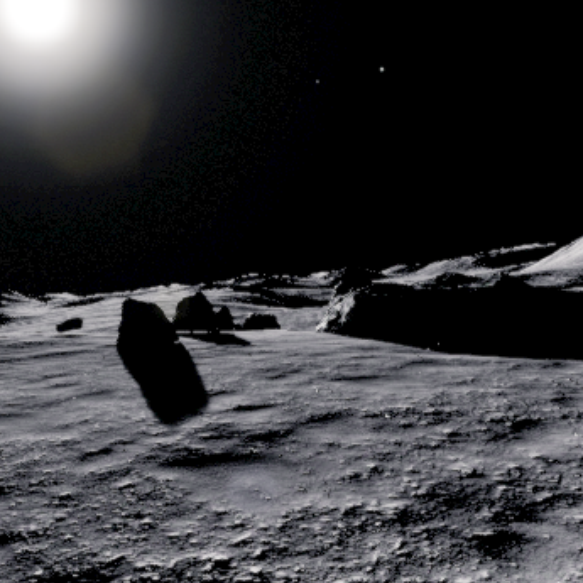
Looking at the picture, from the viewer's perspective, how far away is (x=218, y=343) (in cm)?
1419

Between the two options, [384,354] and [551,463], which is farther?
[384,354]

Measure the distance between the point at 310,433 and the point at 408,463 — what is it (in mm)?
1317

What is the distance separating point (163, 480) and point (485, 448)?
3.21 metres

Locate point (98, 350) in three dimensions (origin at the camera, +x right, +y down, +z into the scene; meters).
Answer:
(-5.02, 1.56, 13.44)

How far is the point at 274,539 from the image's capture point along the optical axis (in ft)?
12.3

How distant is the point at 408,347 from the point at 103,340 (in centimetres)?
869

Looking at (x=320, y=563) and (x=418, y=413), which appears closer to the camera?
(x=320, y=563)

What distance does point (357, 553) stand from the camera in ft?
11.7

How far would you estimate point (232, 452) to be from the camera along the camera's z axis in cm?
562

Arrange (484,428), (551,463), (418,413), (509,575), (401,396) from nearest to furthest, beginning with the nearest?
(509,575) → (551,463) → (484,428) → (418,413) → (401,396)

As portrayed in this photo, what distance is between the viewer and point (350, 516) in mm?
4119

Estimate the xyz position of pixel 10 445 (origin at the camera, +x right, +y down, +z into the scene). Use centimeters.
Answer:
(-347, 190, 606)

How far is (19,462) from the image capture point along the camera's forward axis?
5464mm

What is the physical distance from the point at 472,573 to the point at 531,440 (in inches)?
108

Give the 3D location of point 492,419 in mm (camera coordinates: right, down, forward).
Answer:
(2256, 1523, 6450)

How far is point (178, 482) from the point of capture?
4836mm

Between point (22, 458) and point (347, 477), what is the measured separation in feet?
11.9

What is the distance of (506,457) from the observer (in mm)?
5304

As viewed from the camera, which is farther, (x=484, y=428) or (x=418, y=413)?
(x=418, y=413)

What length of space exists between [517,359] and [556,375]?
2387 millimetres

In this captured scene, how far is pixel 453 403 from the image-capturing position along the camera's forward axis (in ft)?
23.8

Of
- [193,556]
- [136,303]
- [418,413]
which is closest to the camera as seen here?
[193,556]
